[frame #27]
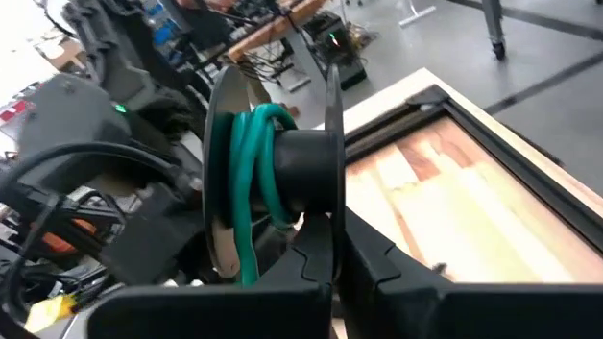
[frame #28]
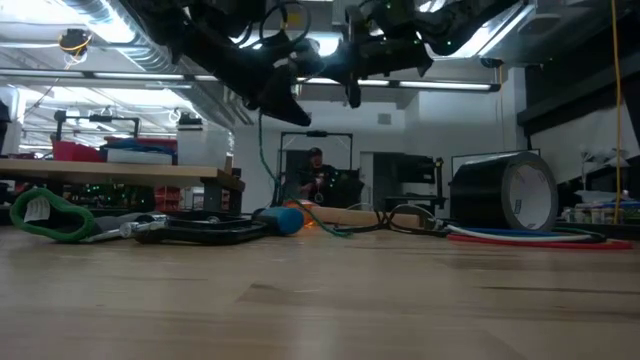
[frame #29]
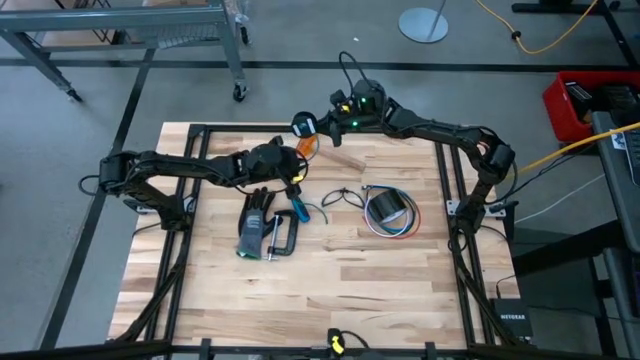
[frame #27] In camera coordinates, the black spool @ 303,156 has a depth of 0.10 metres.
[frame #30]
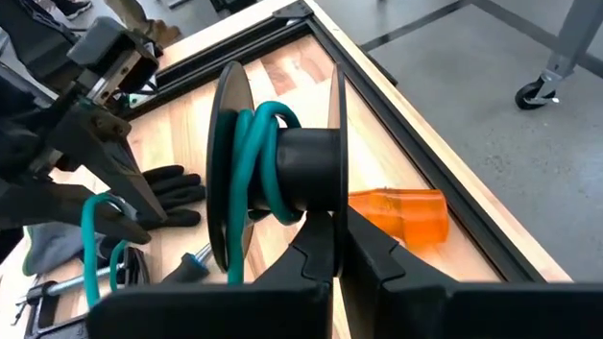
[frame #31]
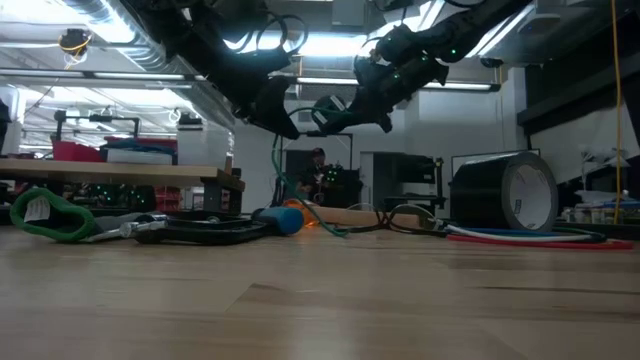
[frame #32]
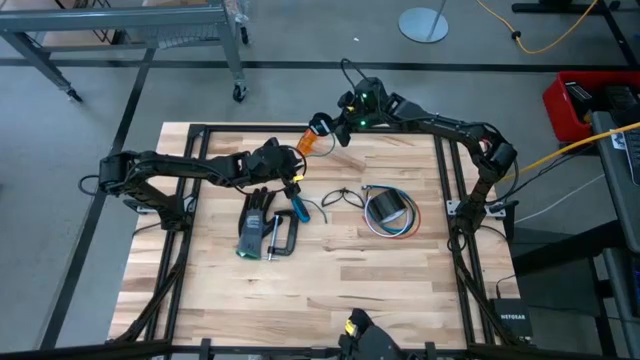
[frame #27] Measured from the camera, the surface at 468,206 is 0.39 metres away.
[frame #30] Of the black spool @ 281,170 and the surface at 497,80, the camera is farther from the surface at 497,80.
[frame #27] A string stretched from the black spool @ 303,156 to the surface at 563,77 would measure 1.95 metres.
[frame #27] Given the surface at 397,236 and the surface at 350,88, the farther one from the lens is the surface at 350,88.
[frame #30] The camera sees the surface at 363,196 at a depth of 0.28 metres.
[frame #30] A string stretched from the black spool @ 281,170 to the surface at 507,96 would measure 1.48 metres.
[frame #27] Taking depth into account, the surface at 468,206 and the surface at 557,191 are 0.09 metres apart.
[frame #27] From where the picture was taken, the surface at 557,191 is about 0.33 metres away.
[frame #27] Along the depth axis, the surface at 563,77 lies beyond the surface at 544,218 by 1.17 metres.
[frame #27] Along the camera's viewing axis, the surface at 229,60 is 2.04 metres out.
